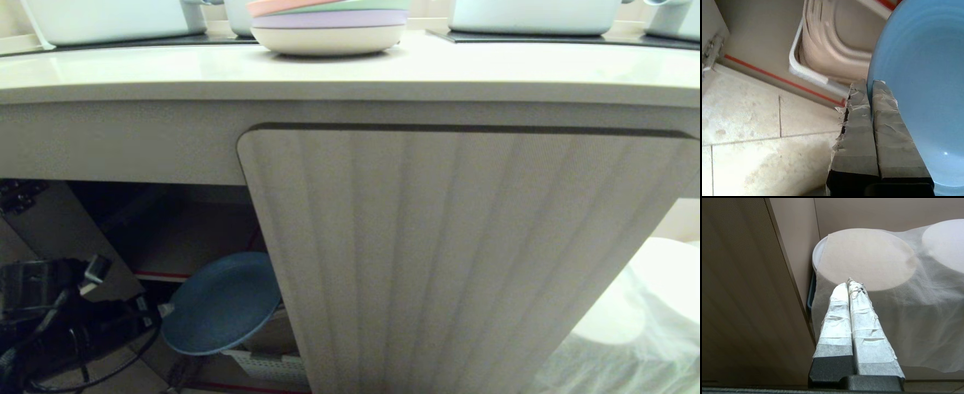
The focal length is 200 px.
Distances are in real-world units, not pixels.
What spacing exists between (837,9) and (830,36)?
1.55 inches

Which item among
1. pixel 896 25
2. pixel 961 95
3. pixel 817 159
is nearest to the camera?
pixel 896 25

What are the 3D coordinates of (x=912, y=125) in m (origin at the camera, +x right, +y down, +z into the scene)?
(0.067, 0.024, 0.158)

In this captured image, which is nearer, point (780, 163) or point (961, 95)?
point (961, 95)

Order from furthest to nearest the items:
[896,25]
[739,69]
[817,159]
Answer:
1. [817,159]
2. [739,69]
3. [896,25]

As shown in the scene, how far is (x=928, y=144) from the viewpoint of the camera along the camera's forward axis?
0.161 metres

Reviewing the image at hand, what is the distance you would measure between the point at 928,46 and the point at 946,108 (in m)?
0.057

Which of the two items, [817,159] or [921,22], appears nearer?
[921,22]

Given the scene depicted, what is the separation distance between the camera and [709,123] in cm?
57.7

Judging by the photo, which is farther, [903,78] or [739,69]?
[739,69]

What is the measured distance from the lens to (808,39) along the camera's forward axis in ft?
1.120

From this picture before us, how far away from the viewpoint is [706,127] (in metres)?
0.575

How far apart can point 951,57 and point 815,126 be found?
54.9cm

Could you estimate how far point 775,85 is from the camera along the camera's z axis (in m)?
0.570

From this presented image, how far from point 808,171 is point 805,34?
482mm

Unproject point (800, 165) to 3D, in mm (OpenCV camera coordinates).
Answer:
(-105, 224, 659)

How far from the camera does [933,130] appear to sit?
163 millimetres

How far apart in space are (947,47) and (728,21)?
0.533 m

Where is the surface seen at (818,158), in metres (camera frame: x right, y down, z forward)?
(-0.044, 0.208, 0.680)

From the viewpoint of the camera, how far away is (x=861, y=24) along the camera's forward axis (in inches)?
11.56

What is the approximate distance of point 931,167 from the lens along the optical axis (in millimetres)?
159

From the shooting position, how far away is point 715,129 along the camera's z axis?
1.909 feet

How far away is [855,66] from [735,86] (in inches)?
16.33
